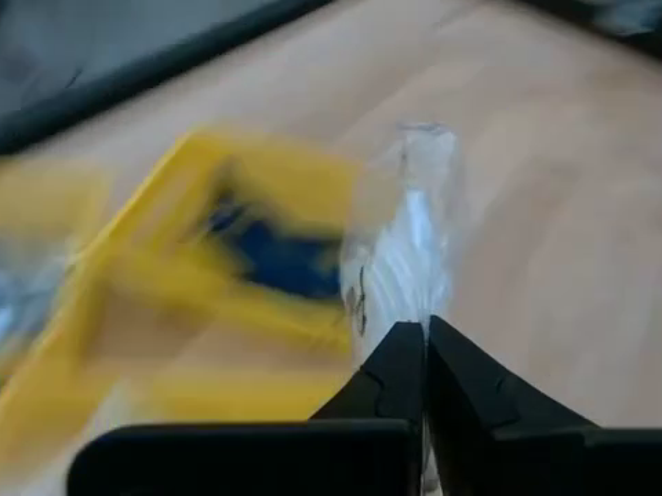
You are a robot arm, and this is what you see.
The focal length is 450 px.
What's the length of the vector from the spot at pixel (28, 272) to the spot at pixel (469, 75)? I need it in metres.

0.435

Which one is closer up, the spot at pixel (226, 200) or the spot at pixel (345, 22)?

spot at pixel (226, 200)

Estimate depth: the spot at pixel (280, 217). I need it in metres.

0.305

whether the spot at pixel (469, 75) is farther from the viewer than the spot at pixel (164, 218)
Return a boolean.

True

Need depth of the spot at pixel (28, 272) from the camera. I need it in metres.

0.280

